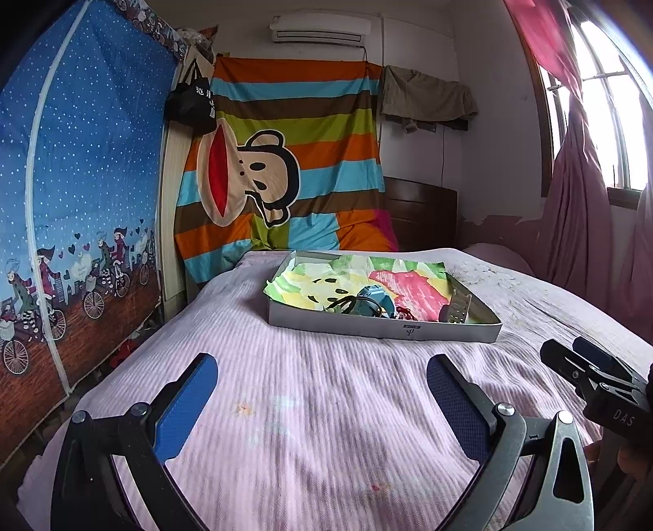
Prompt: Compare the depth of the surface at (402,110) and the surface at (123,311). Which is farther?
Response: The surface at (402,110).

Prompt: What's the z-distance of the surface at (224,225) from the camera?
Response: 123 centimeters.

Prompt: How far back from the lens is the surface at (527,304)?
Response: 38 centimeters.

Prompt: Is the surface at (447,202) nearer the camera than the surface at (174,397), or is it the reverse?
Response: The surface at (174,397).

Prompt: Let me know the depth of the surface at (353,181).
Response: 149 centimeters.

Prompt: Next, the distance between the surface at (527,304) and the surface at (447,202).
Response: 157 centimeters.

